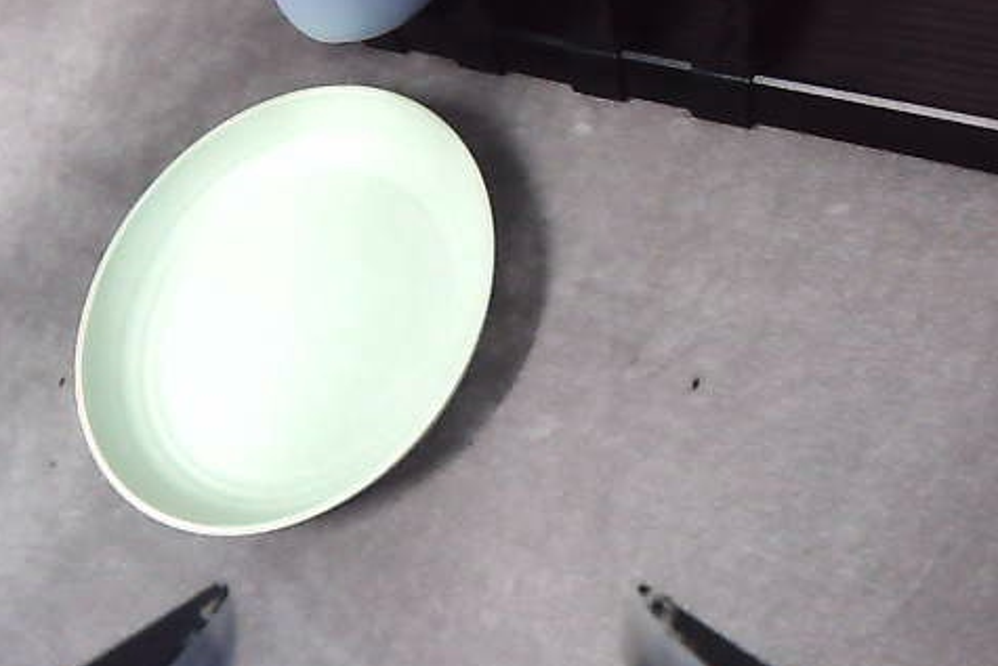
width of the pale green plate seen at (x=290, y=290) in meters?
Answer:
0.196 meters
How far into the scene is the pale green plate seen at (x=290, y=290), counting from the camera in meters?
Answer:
0.415 meters
